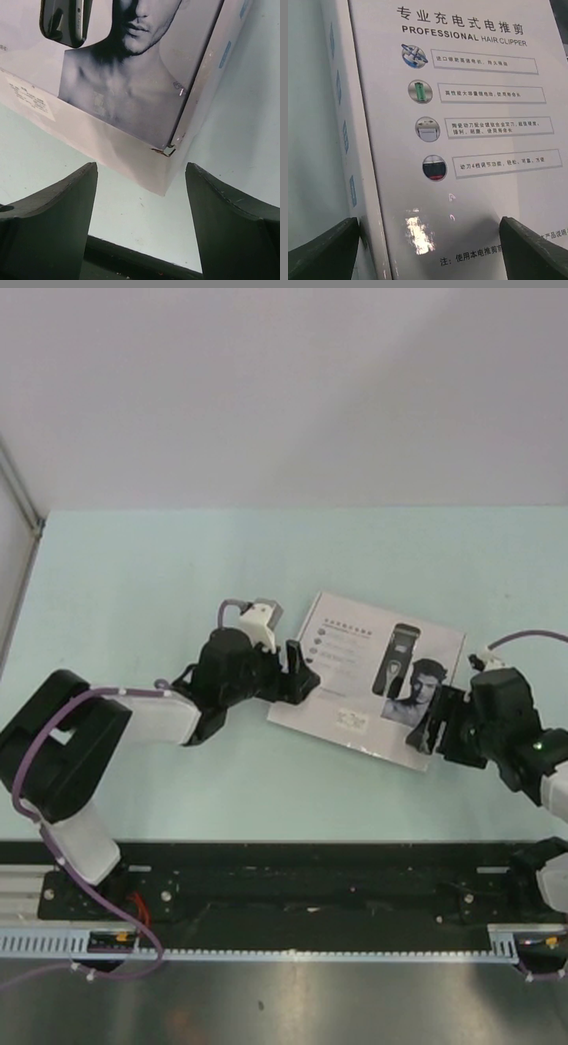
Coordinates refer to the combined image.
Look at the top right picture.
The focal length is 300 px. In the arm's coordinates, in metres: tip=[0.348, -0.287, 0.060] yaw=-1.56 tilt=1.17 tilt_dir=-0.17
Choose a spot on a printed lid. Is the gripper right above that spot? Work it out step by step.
Printed lid: at (476, 112)
Spot straight below the gripper: (432, 220)
Gap right in the image ≈ 0.019 m
Gap up in the image ≈ 0.057 m
Image right, in the arm's axes = (cos(yaw), sin(yaw)) = (cos(-1.56), sin(-1.56)) = (0.011, -1.000)
Image up, in the arm's axes = (-sin(yaw), cos(yaw)) = (1.000, 0.011)
Move = gap right × image right + gap up × image up = 0.019 × (0.011, -1.000) + 0.057 × (1.000, 0.011) = (0.057, -0.018) m
Target = tip + move = (0.348, -0.287) + (0.057, -0.018) = (0.405, -0.305) m
Distance to move = √(0.057² + (-0.018)²) = 0.060 m
Lined up (within 0.02 m)? 0.060 ≥ 0.02, so no
